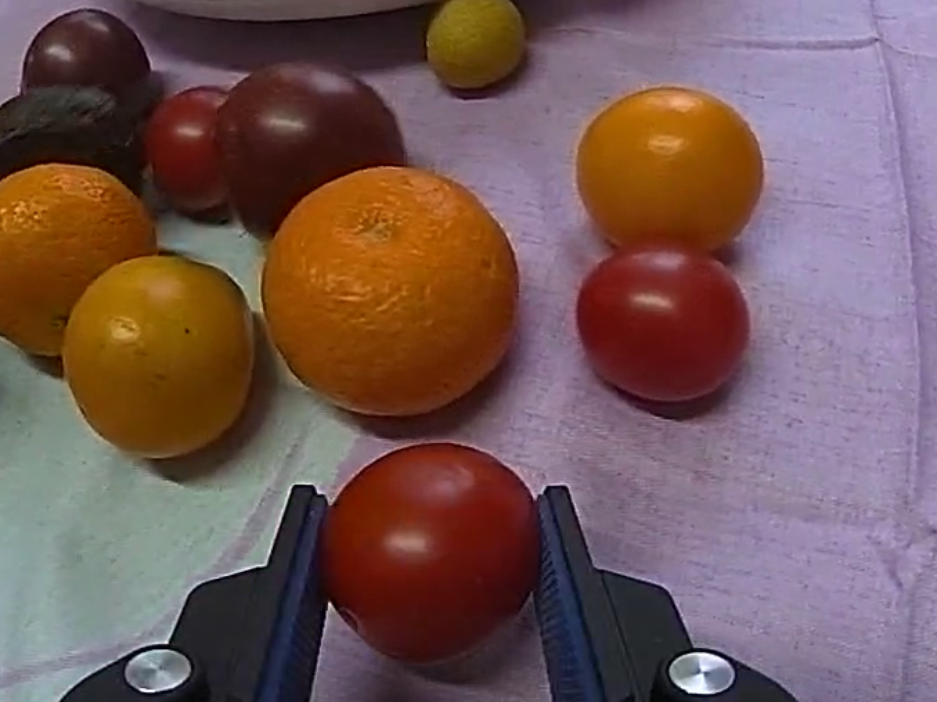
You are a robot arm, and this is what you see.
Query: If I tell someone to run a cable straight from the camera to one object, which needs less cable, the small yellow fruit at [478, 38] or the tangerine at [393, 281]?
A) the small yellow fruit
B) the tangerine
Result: B
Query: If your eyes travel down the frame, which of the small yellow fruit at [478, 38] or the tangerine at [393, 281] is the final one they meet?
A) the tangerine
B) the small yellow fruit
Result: A
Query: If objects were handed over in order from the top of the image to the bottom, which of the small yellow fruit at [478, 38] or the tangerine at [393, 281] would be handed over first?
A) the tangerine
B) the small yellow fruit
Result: B
